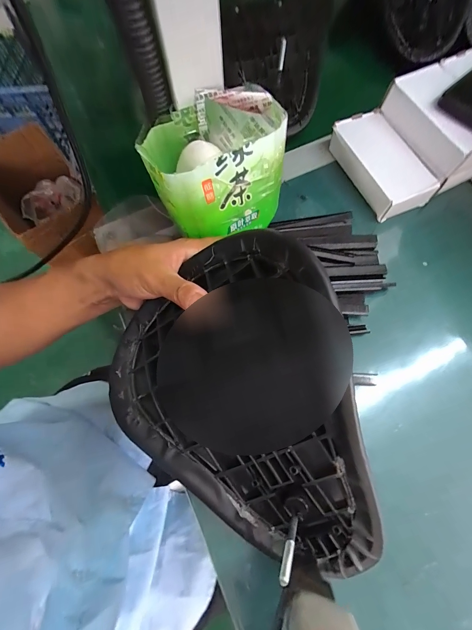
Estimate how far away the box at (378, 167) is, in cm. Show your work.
Edges: (350, 117), (413, 209)
Real span ≈ 13.0 cm
Span in the image = √((413 - 350)² + (209 - 117)²) = 112 px
Focal length ≈ 290 px
Distance = focal length × real span / span in the image = 290 × 13.0 / 112 = 33.7 cm
